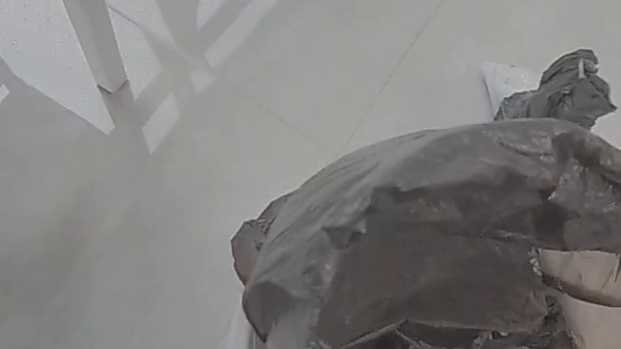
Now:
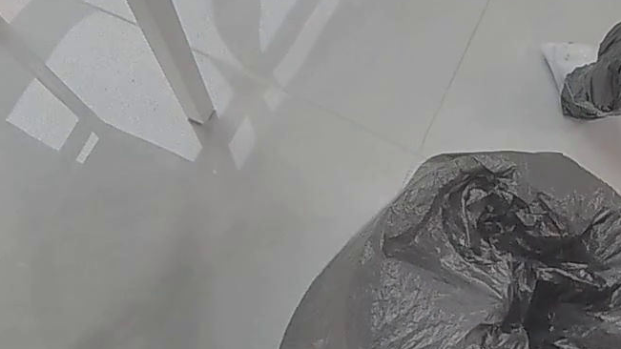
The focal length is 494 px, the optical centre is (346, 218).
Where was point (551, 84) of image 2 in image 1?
[487, 105]
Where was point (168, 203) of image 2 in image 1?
[64, 175]
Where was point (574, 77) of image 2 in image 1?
[511, 102]
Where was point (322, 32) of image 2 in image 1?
[258, 16]
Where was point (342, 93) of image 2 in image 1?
[269, 83]
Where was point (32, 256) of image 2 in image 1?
out of view
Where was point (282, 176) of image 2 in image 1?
[192, 162]
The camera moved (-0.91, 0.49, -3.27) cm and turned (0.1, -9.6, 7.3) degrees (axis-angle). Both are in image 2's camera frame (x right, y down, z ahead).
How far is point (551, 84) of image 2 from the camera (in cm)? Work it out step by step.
Match in image 1: (487, 105)
Lens distortion: too large to triangulate
Depth by eye ≈ 61.1 cm
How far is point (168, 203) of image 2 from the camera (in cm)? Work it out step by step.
Match in image 1: (64, 175)
Lens distortion: too large to triangulate
Depth by eye ≈ 53.3 cm
